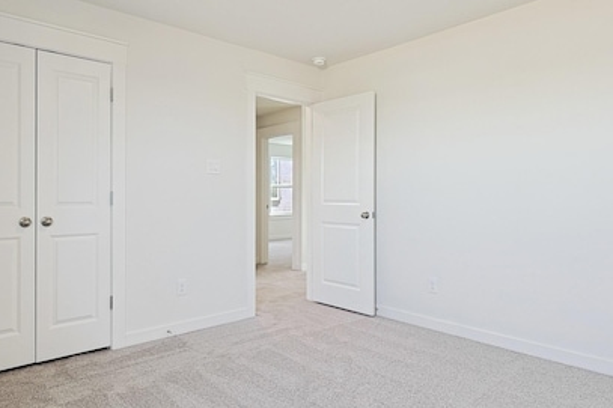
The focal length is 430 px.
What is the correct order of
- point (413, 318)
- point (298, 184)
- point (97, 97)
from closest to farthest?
1. point (97, 97)
2. point (413, 318)
3. point (298, 184)

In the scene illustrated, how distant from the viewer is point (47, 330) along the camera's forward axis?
2.79 m

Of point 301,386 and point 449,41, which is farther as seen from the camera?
point 449,41

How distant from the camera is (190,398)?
2324mm

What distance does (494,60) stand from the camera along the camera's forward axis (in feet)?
10.4

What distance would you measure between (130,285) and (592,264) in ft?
10.3

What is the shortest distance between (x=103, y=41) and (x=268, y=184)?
169 inches

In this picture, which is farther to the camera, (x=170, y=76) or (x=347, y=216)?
(x=347, y=216)

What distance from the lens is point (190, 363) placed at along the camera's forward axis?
110 inches

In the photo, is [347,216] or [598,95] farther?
[347,216]

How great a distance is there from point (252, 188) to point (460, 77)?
6.49 feet

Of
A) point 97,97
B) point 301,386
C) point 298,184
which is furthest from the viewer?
point 298,184

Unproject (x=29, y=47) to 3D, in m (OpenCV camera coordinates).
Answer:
(-1.75, -0.99, 2.67)

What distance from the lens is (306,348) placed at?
3104 millimetres

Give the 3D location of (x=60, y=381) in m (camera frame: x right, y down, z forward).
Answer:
(-1.45, 1.05, 2.51)

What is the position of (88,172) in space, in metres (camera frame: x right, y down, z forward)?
(-1.51, -0.22, 2.92)

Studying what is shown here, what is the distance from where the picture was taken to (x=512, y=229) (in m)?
3.11

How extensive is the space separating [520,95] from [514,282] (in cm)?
133

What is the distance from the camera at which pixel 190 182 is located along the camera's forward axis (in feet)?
11.4

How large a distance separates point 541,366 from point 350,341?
50.4 inches

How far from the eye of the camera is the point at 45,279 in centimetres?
278

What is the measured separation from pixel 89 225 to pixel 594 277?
11.0 feet

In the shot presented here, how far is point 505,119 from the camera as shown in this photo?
314 centimetres
